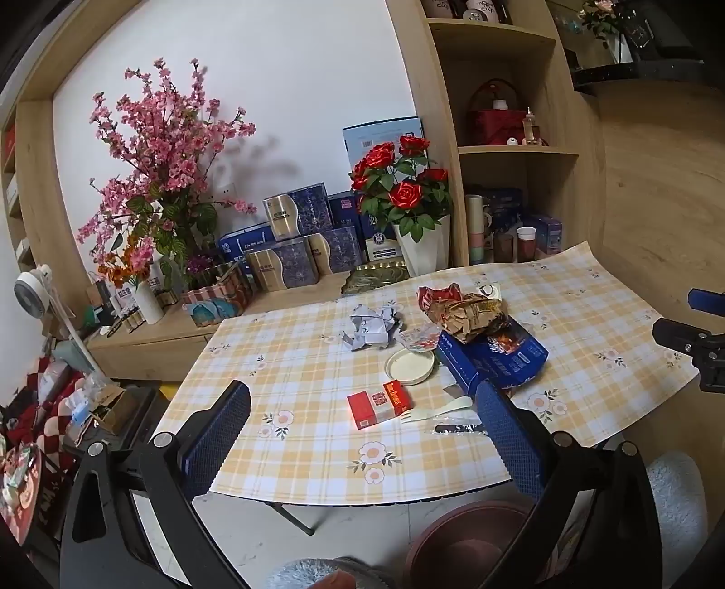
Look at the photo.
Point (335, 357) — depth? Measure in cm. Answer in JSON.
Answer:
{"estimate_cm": 56.2}
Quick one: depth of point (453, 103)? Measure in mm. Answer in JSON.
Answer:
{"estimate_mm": 758}
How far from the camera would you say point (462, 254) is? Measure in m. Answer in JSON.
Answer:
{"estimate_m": 0.731}
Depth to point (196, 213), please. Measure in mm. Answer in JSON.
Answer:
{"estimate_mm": 927}
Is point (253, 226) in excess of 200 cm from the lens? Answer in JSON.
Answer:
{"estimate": false}
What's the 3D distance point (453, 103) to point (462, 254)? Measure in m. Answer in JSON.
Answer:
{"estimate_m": 0.569}
